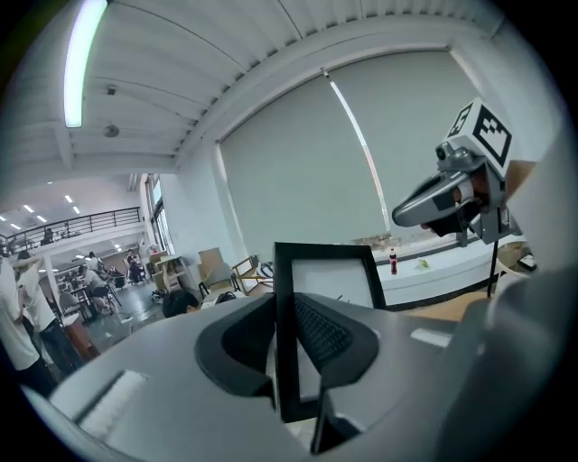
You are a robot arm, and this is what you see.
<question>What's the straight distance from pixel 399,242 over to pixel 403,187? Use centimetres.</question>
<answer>57.3 cm</answer>
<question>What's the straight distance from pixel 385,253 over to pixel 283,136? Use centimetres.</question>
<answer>170.5 cm</answer>
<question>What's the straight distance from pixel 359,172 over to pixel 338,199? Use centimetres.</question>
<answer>32.7 cm</answer>
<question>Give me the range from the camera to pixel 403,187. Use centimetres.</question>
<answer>97.0 cm</answer>
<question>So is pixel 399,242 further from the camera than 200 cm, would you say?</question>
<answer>no</answer>
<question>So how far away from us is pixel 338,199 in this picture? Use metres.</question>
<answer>1.255 m</answer>
